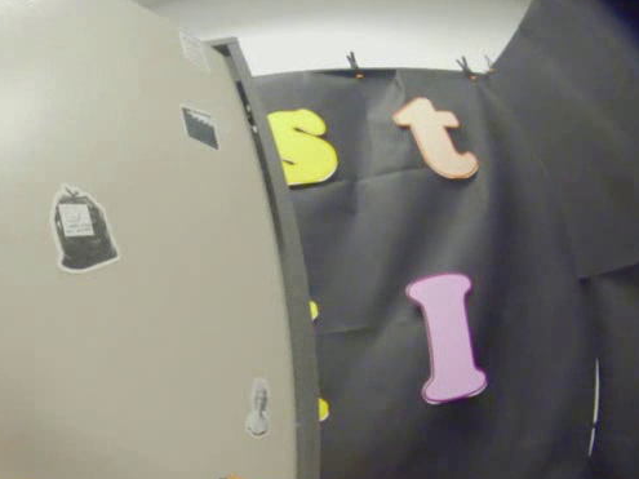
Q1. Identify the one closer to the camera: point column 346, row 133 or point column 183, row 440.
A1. It looks like point column 183, row 440 is nearer.

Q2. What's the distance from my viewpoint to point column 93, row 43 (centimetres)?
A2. Point column 93, row 43 sits about 26.1 centimeters away.

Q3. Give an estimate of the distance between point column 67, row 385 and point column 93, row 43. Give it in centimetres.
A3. Straight line: 28.6 centimeters.

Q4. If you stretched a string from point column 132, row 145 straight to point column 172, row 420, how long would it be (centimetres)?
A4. Looks like 20.4 centimeters.

